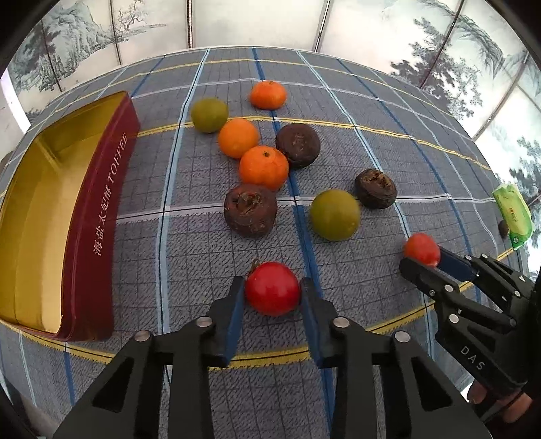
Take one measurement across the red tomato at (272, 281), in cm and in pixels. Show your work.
True size: about 3.2 cm
Opposite edges: (272, 261), (272, 316)
Size in pixels = 316 - 261 = 55 px
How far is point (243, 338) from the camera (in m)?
0.114
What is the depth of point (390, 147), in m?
0.219
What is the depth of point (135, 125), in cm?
17.1
